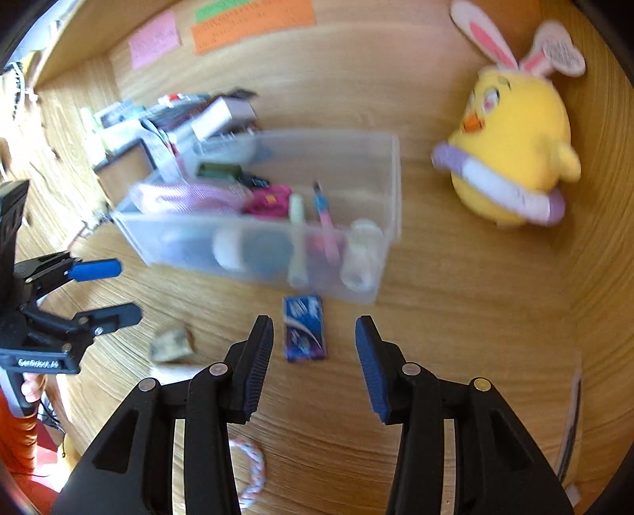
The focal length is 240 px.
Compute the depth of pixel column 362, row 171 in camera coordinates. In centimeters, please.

roughly 25.6 centimeters

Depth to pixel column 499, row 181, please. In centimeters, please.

roughly 14.7 centimeters

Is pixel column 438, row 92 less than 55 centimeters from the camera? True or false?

true

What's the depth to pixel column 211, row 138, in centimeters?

roughly 31.5 centimeters

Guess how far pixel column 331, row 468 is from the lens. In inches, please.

roughly 4.1 inches

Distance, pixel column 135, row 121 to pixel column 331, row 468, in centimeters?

roughly 43.4 centimeters

